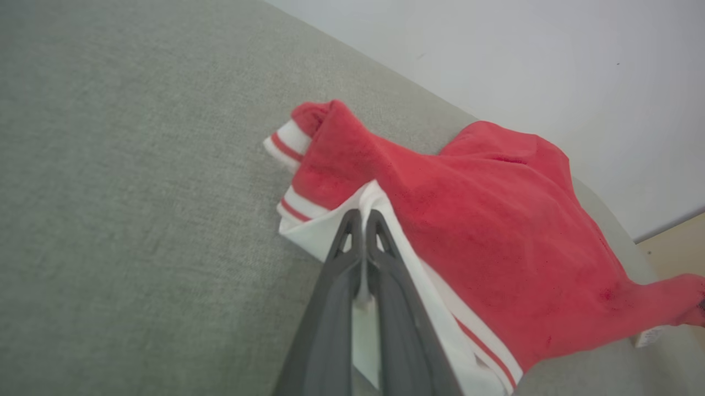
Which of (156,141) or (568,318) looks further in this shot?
(568,318)

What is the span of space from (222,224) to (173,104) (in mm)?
76

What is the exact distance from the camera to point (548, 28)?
19.73 inches

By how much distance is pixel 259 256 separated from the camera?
0.402ft

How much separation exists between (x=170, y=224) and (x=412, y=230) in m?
0.11

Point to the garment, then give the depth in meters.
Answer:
(495, 220), 0.152 meters

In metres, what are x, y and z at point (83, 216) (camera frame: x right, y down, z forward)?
(-0.103, 0.010, 0.100)

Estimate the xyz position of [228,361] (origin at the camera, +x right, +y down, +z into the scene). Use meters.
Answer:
(-0.046, 0.065, 0.100)

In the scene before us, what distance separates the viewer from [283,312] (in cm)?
11.6

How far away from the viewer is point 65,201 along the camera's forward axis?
0.328 feet

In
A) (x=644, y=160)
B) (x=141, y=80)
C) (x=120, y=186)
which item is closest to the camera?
(x=120, y=186)

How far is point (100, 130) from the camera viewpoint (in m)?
0.12

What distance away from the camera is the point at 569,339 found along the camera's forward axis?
16.8cm

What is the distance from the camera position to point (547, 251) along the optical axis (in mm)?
180

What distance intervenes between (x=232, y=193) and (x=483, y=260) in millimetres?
138

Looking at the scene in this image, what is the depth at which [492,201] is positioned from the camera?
0.514 feet

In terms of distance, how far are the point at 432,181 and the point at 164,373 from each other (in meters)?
0.14

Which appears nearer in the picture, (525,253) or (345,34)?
(525,253)
